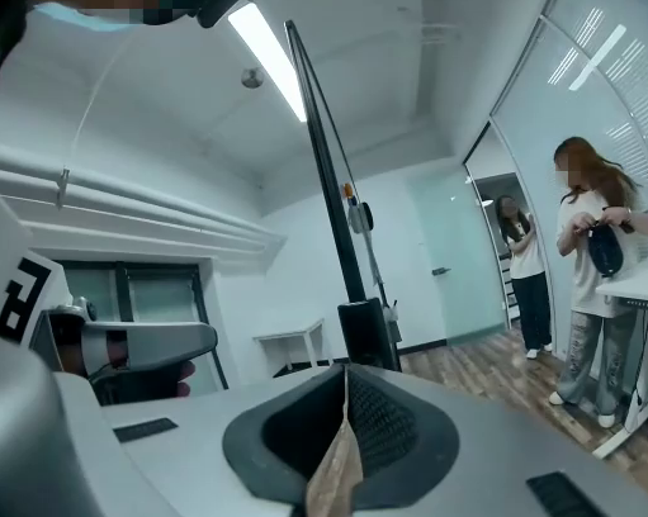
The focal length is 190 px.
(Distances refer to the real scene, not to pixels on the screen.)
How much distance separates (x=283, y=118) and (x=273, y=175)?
1.126 metres

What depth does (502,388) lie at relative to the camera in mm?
947

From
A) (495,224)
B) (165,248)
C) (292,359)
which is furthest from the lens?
(292,359)

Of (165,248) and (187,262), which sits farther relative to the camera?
(187,262)

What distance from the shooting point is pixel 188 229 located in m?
1.833

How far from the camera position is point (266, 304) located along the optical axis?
2865 millimetres

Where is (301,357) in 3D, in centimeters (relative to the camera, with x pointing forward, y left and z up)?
(279.6, 38.2, -156.0)

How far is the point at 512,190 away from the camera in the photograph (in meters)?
1.897

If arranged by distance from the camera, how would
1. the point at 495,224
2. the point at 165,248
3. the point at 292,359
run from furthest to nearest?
the point at 292,359 → the point at 495,224 → the point at 165,248

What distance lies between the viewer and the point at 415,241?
92.30 inches

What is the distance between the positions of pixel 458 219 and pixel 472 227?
217 mm

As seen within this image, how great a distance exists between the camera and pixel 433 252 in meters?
2.256

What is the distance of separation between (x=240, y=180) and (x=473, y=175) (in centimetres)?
349.2

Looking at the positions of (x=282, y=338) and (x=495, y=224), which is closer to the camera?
(x=495, y=224)

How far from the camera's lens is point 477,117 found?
4.940 feet

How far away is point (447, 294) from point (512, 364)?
3.792 feet

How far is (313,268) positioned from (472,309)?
7.488ft

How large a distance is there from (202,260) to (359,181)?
7.590 ft

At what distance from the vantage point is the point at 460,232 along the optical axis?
214.0 cm

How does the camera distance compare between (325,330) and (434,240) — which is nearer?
(434,240)

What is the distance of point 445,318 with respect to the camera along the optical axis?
2.145m

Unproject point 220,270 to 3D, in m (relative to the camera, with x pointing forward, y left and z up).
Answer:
(2.202, 1.262, -0.134)

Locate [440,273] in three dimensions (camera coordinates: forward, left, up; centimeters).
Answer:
(219.3, -149.6, -17.6)
